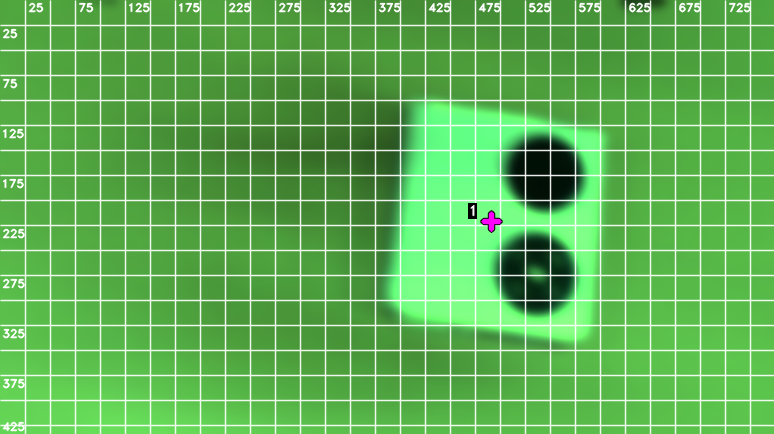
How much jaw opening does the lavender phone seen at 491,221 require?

Looks like 76 mm.

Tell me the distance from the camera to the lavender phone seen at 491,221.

The camera is 311 mm from the lavender phone seen at 491,221.

